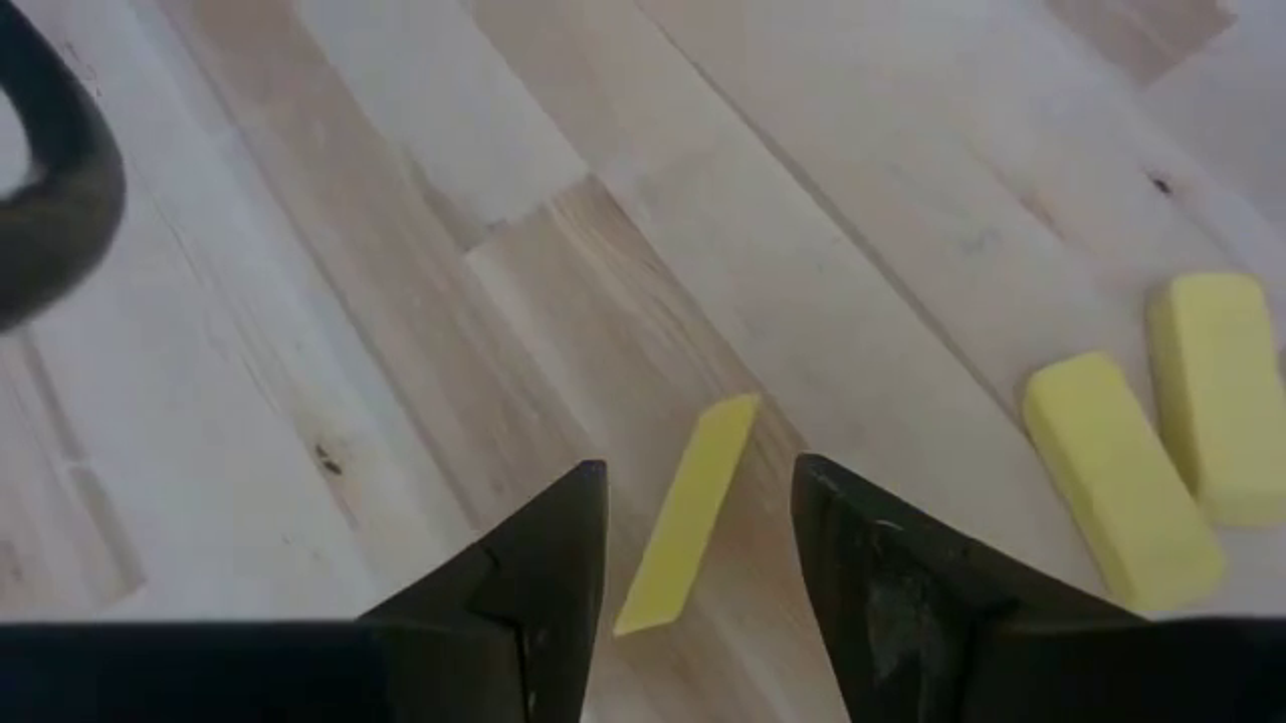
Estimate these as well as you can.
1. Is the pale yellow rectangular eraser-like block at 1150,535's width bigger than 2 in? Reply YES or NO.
NO
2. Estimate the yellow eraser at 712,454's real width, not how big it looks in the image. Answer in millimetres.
approx. 12 mm
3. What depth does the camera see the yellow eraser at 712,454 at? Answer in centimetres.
approx. 15.7 cm
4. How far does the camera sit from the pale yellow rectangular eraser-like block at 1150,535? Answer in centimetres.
approx. 14.4 cm
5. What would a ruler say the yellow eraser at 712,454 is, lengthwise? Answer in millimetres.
approx. 59 mm
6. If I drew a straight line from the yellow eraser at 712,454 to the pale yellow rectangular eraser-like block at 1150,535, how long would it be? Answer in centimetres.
approx. 9.9 cm
